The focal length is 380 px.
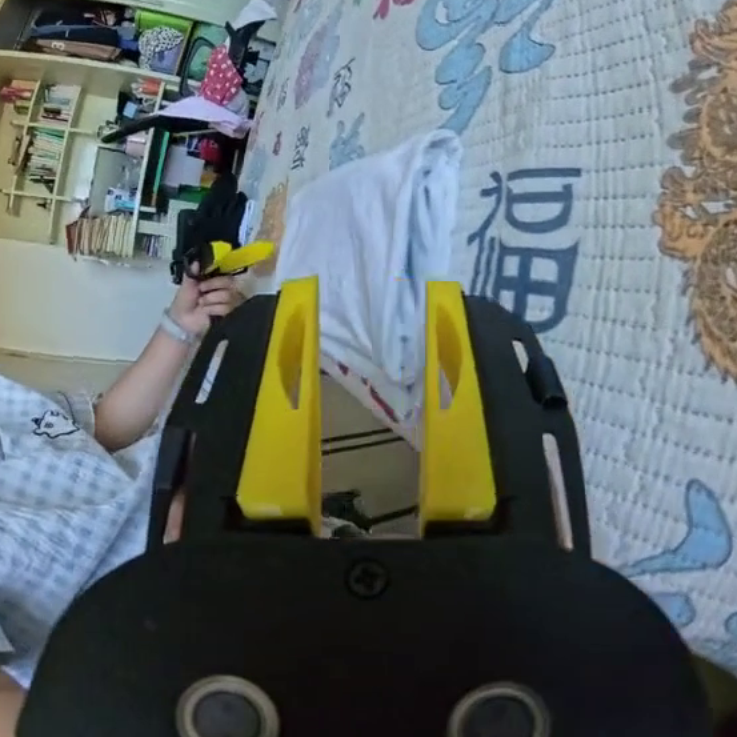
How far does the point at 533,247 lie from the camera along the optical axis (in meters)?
0.168

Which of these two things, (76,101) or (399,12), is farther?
(76,101)

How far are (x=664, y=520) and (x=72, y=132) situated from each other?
10.948 ft

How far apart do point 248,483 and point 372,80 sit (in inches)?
15.23

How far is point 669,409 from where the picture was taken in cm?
11.6

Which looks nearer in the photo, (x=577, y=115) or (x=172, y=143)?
(x=577, y=115)

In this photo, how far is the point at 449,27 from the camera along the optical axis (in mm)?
202

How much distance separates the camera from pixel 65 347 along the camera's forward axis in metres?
2.478

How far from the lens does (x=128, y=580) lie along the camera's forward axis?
0.049 meters

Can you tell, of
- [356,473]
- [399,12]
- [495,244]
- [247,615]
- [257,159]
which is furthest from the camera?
[356,473]

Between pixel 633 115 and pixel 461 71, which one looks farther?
pixel 461 71

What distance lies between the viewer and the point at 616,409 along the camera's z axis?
13.5 cm

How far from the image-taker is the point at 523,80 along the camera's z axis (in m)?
0.159

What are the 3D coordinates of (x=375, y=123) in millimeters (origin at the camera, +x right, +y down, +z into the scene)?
(5, -226, 300)

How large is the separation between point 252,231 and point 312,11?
0.469 metres

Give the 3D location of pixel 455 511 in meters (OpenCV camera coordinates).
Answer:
(0.015, 0.026, 0.065)

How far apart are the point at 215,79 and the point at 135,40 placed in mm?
1516

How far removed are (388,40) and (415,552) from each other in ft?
1.341

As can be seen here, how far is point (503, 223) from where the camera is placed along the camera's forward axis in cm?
18.5

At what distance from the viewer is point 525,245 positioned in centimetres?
17.2

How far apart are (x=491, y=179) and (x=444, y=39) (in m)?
0.140

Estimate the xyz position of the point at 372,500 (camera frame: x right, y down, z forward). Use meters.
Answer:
(0.012, 0.454, 1.273)

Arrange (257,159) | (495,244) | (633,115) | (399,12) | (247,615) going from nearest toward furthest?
(247,615) → (633,115) → (495,244) → (399,12) → (257,159)
